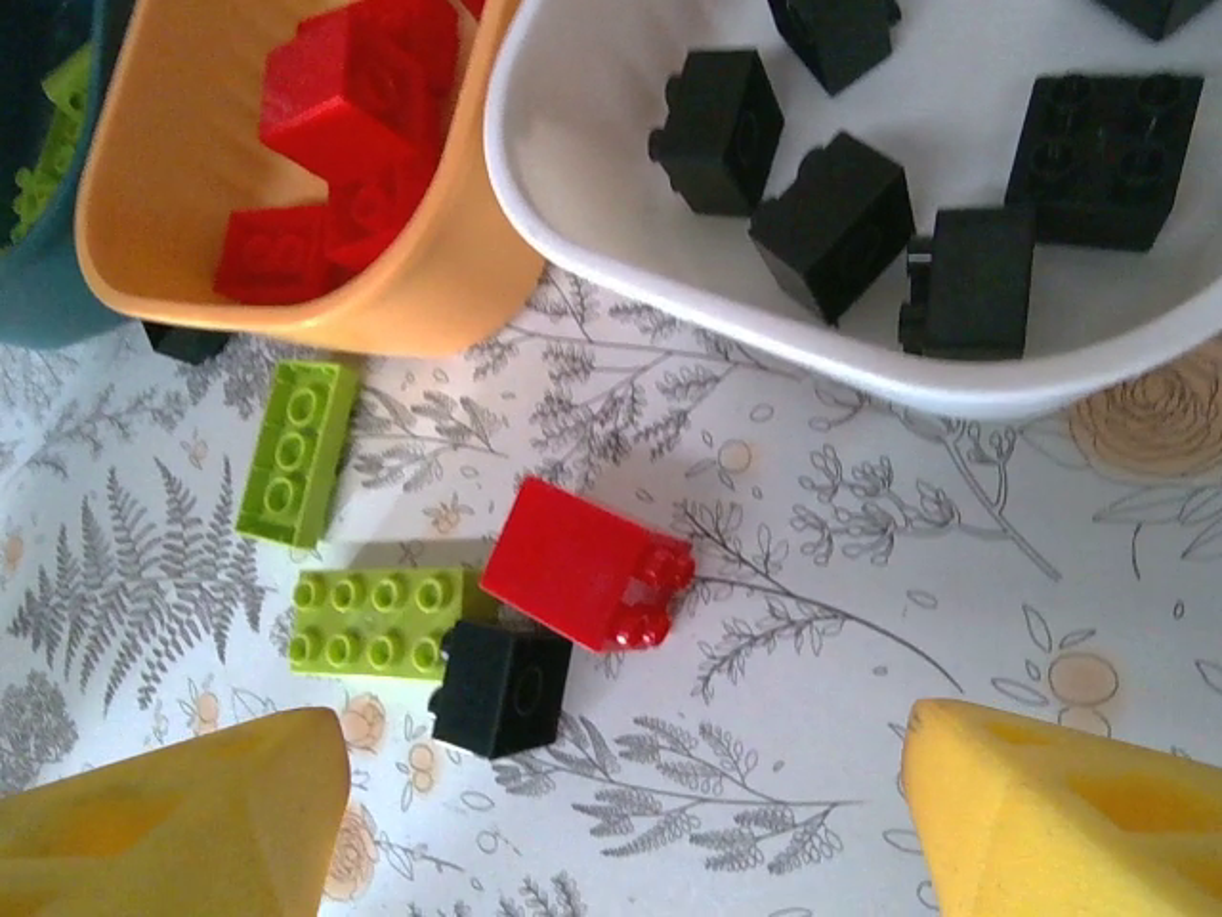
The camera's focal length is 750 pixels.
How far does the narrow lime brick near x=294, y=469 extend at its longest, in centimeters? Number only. 6.5
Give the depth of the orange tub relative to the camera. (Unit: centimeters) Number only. 26.8
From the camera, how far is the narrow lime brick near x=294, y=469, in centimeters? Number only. 25.5
